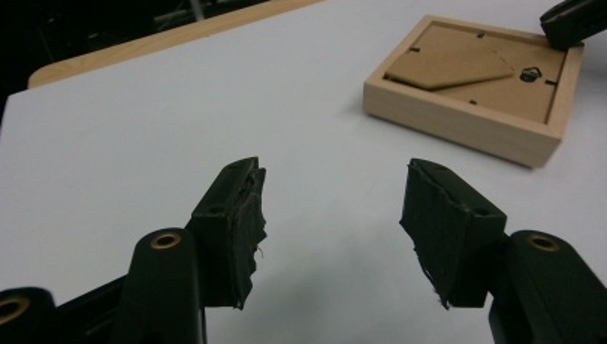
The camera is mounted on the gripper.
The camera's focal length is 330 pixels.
Check whether the point at <404, 256> lies at a greater depth than the point at <210, 26>. Write 1 for yes and 0 for no. 0
Check whether the point at <132, 83> lies at a greater depth than the point at <420, 302>. Write 1 for yes and 0 for no. 1
What's the camera's distance to the point at <512, 32>? A rough figure will do. Reply in plain English. About 10 inches.
how far away is the point at <589, 90> from the camera in this shot
A rough figure will do. Reply in plain English. Somewhere near 10 inches.
does the camera sit more than 13 inches from the point at <426, 56>
Write 1 for yes and 0 for no. 0
